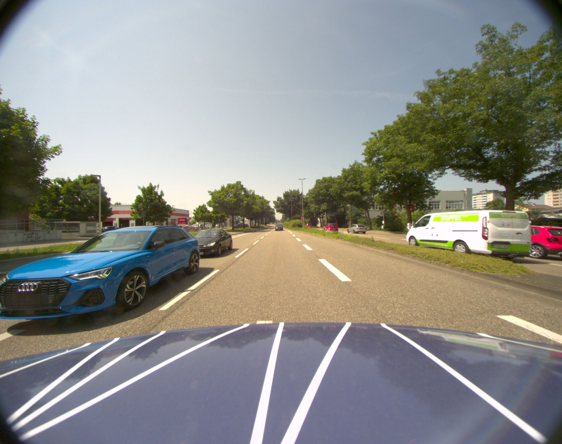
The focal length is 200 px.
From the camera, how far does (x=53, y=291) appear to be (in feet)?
9.47

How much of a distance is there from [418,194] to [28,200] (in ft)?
111

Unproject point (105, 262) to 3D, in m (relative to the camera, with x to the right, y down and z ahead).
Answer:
(-3.36, 0.72, 3.76)

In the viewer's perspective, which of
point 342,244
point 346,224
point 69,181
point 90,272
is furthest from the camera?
point 346,224

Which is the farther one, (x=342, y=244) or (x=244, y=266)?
(x=342, y=244)

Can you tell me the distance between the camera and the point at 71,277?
3147mm

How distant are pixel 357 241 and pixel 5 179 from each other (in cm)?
1918

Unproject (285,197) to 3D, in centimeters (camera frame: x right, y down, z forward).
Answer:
(110, -1040, 7662)

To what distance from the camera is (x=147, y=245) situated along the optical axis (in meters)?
5.23

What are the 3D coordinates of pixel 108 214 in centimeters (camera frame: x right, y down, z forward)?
(-2694, -153, 3053)

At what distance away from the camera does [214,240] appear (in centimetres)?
1014

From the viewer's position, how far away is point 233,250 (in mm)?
12722

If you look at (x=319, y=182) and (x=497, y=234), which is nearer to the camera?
(x=497, y=234)

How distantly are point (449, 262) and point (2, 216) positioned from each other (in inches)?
729

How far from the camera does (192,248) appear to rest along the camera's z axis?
6475 millimetres

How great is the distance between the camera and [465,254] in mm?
7959

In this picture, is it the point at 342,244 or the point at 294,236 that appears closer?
the point at 342,244

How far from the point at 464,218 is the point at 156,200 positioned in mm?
37321

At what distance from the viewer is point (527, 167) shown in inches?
550

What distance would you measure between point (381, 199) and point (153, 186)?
38.5m

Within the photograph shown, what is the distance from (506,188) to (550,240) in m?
13.8

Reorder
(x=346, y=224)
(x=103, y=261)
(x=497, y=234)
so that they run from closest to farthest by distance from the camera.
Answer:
(x=103, y=261)
(x=497, y=234)
(x=346, y=224)

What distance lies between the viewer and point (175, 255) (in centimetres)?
543
